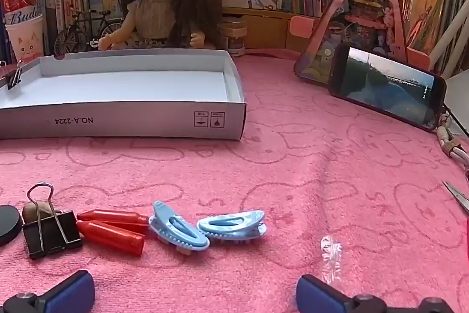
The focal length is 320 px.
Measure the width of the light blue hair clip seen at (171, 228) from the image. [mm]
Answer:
roughly 17 mm
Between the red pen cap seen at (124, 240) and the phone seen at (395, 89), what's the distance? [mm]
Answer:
398 mm
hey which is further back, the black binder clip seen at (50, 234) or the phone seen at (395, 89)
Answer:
The phone, by depth.
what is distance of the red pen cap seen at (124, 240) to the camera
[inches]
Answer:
It's roughly 7 in from the lens.
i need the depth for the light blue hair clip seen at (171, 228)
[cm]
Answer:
18 cm.
